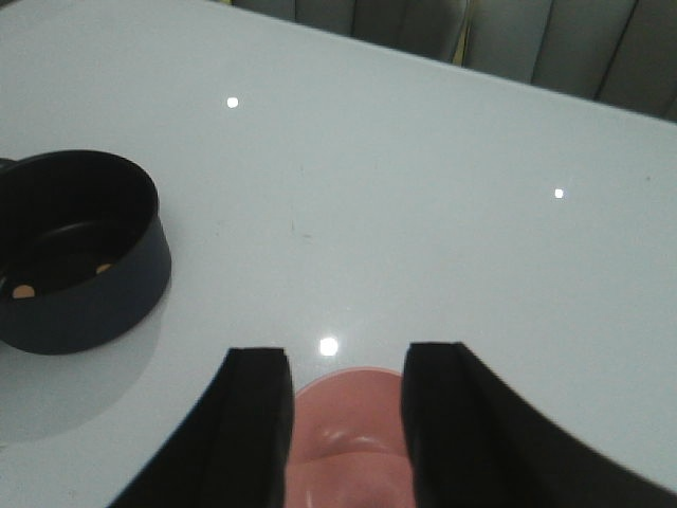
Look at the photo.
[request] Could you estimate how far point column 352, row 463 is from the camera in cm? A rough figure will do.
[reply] Approx. 36 cm
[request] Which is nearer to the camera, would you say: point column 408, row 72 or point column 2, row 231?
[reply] Point column 2, row 231
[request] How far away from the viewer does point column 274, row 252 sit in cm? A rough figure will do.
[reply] Approx. 52 cm
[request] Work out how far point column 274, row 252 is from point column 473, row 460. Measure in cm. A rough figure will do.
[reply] Approx. 45 cm
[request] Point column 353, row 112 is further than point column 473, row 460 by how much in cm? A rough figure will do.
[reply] Approx. 61 cm
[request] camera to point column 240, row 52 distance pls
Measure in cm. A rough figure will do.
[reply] Approx. 80 cm
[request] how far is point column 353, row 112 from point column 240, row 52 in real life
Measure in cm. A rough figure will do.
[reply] Approx. 23 cm
